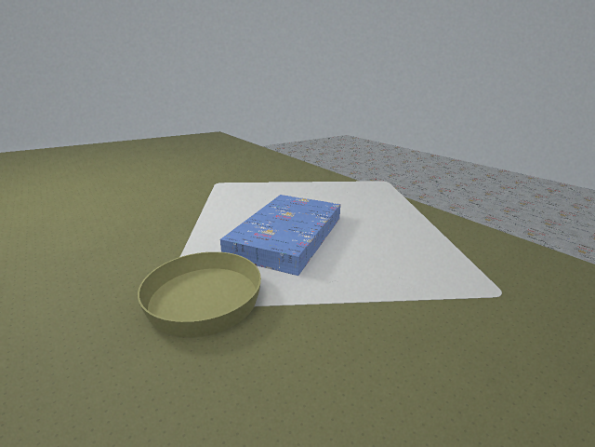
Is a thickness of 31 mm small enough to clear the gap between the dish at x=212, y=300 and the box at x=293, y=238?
No

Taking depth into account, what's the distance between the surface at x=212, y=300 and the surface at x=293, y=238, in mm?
138

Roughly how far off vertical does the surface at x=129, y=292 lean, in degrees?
90

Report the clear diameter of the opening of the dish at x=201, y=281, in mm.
129

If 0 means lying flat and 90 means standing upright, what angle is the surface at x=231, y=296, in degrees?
0

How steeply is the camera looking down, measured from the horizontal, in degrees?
25

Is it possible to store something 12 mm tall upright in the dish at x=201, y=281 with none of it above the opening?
Yes

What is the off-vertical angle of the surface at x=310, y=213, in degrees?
90

